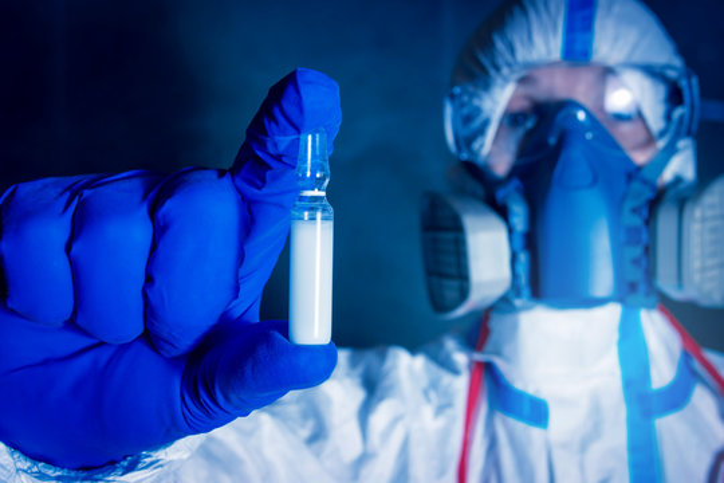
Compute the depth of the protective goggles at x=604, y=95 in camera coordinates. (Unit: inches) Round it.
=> Approximately 18in.
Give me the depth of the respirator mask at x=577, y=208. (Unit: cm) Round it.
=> That's 41cm.
